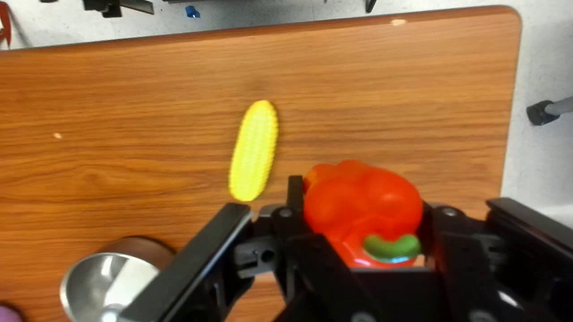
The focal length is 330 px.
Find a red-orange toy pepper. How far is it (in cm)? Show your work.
Pixel: (362, 201)
Opposite edges: (304, 212), (422, 216)
Size in the image = √((422 - 304)² + (216 - 212)²) = 118 px
Physical size ≈ 4.5 cm
Depth = focal length · physical size / size in the image = 330 · 4.5 / 118 = 12.6 cm
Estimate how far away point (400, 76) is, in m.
0.277
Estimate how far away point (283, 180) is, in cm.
31.2
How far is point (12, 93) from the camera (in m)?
0.294
